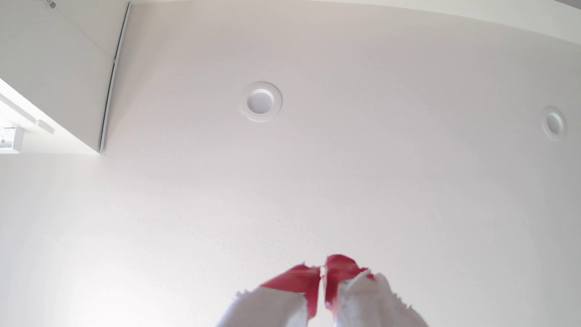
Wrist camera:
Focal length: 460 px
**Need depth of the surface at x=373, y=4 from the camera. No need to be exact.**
1.9 metres

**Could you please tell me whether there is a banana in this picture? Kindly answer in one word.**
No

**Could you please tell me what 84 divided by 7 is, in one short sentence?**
84 divided by 7 is 12.

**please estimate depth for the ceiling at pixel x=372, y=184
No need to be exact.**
1.7 metres

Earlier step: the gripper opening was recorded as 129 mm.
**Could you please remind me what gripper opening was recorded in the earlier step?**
The recorded gripper opening was 129 mm.

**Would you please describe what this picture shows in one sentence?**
The picture looks up at a pale ceiling with two round fixtures, with the red and whitish tips of a gripper at the bottom edge.

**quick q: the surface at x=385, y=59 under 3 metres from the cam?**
yep

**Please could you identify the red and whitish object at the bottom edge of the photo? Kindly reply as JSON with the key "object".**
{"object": "gripper fingers"}

